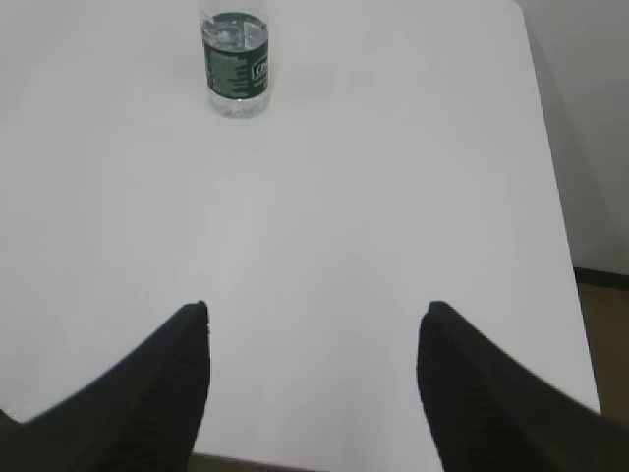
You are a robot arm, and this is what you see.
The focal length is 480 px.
Q: camera to the spot at pixel (391, 435) distance pls
(Unit: meters)
A: 0.330 meters
Q: distance the spot at pixel (239, 42) and the spot at pixel (331, 63)
(Unit: meters)
A: 0.156 meters
Q: How far away does the spot at pixel (239, 42) sit from the point where this was shot (meters)?
A: 0.411 meters
Q: Give the 3D distance separating the spot at pixel (391, 435) and the spot at pixel (221, 169). (Unit: meters)
A: 0.263 meters
Q: Could you work out the distance between the spot at pixel (53, 419) and the spot at pixel (90, 405) (meters)?
A: 0.005 meters
